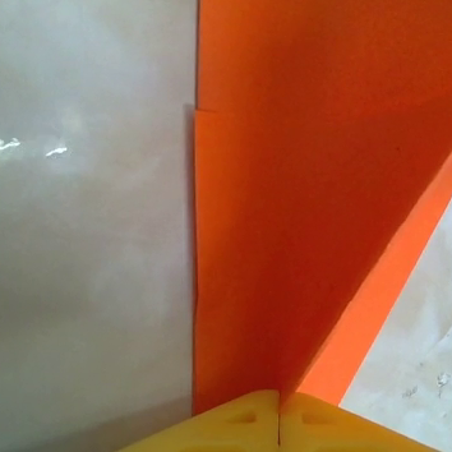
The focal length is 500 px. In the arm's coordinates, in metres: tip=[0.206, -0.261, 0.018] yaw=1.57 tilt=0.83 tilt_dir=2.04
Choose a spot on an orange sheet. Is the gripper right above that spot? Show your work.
Orange sheet: at (359, 44)
Going straight down, the gripper lands at: (261, 408)
Offset right in the image: about 0.005 m
Offset up in the image: about 0.067 m
Image right, in the arm's axes = (cos(yaw), sin(yaw)) = (cos(1.57), sin(1.57)) = (0.001, 1.000)
Image up, in the arm's axes = (-sin(yaw), cos(yaw)) = (-1.000, 0.001)
Move = offset right * image right + offset up * image up = 0.005 * (0.001, 1.000) + 0.067 * (-1.000, 0.001) = (-0.067, 0.005) m
Goal = tip + move = (0.206, -0.261) + (-0.067, 0.005) = (0.139, -0.256) m
Distance to move = sqrt((-0.067)^2 + 0.005^2) = 0.067 m
Lined up (within 0.02 m)? 0.067 >= 0.02, so no
